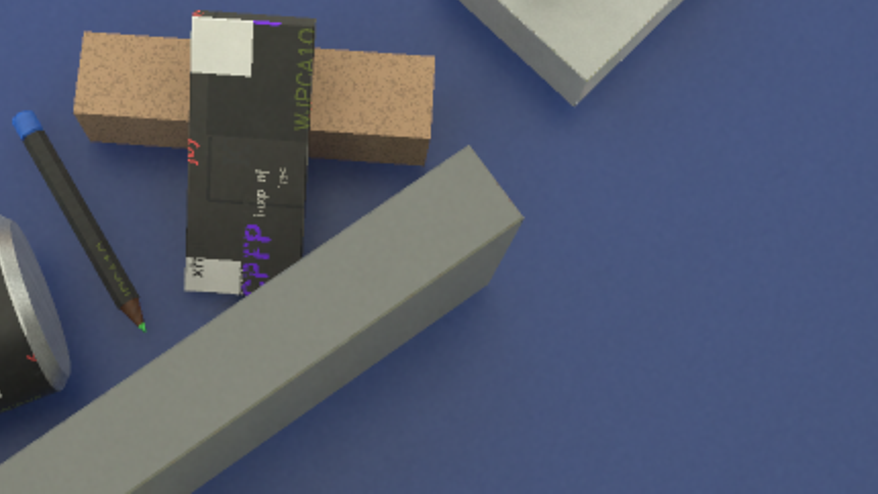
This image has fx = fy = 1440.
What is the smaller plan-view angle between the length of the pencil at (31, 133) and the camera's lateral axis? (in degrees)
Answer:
about 58 deg
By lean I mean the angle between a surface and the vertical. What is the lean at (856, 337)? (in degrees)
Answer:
about 90 deg
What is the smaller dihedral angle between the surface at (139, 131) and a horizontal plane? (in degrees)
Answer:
about 90 deg
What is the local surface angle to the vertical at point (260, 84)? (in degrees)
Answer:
about 53 deg
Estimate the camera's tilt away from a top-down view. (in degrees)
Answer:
about 12 deg
